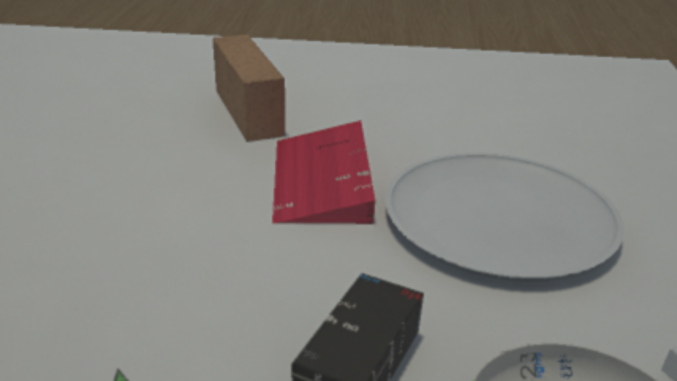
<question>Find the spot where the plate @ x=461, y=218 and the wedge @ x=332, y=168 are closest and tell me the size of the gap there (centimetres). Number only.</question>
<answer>0.8</answer>
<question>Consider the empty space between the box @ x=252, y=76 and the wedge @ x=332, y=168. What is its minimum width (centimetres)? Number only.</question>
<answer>0.4</answer>
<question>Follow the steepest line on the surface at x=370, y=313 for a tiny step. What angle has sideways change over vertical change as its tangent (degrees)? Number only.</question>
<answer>90</answer>
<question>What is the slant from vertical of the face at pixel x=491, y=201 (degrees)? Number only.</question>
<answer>90</answer>
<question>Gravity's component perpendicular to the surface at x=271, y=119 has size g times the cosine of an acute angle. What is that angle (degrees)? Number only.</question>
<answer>90</answer>
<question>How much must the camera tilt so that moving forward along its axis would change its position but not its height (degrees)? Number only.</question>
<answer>30</answer>
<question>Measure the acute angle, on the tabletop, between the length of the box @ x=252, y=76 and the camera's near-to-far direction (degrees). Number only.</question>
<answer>22</answer>
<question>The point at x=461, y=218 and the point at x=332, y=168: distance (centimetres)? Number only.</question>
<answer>9.6</answer>
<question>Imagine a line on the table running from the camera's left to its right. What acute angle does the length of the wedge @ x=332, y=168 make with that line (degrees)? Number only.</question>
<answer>87</answer>
